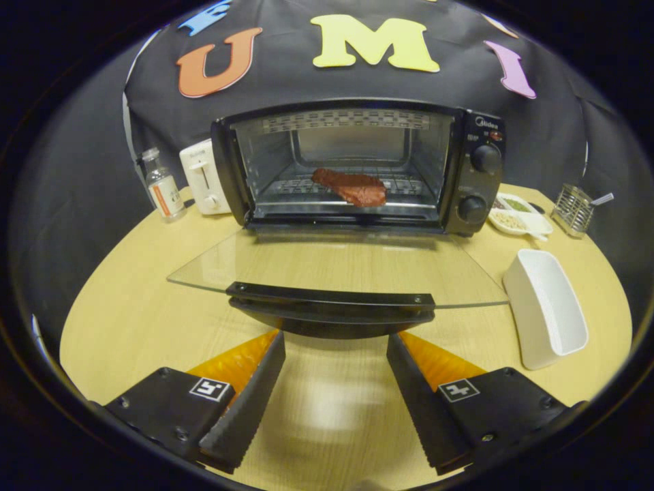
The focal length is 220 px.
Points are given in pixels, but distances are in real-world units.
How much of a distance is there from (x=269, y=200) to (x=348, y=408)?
0.29 metres

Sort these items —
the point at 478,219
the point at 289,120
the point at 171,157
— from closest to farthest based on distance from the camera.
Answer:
the point at 478,219 < the point at 289,120 < the point at 171,157

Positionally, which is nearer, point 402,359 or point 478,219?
point 402,359

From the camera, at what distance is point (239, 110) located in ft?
1.61

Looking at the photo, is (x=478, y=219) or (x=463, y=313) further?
(x=478, y=219)

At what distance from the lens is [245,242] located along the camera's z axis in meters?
0.31

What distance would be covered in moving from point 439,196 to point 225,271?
29.4cm

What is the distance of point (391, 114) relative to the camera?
24.2 cm

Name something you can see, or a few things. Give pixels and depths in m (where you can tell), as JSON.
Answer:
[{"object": "wire holder", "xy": [572, 208]}, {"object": "small glass bottle", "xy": [162, 184]}, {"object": "white divided dish", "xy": [518, 217], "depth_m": 0.289}, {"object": "white rectangular dish", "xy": [546, 310]}, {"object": "door handle", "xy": [330, 303], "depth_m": 0.113}, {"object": "round wooden table", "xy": [130, 307]}]

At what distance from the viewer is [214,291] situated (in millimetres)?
240

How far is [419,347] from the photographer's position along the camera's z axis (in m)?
0.11

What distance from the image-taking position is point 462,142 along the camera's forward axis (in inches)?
7.13

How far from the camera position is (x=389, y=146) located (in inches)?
15.13

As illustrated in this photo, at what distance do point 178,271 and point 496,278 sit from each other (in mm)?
432

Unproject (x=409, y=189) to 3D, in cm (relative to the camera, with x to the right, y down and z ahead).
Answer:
(12.8, -10.1, 32.2)

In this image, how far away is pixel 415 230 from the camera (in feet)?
0.86

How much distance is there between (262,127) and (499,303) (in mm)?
390

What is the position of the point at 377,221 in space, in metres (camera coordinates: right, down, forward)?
(0.062, -0.034, 0.272)
